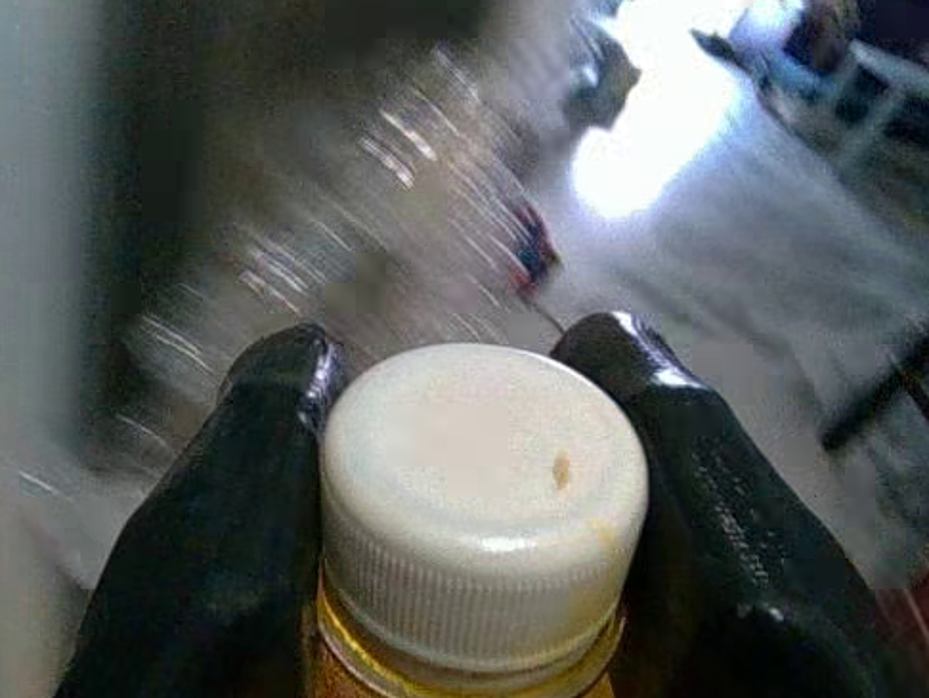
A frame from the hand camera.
### How much is the width of the white ribbed cap, in cm? Digits only.
2.7

### So how far away from us is the white ribbed cap in this picture, in cm? Digits only.
6.4

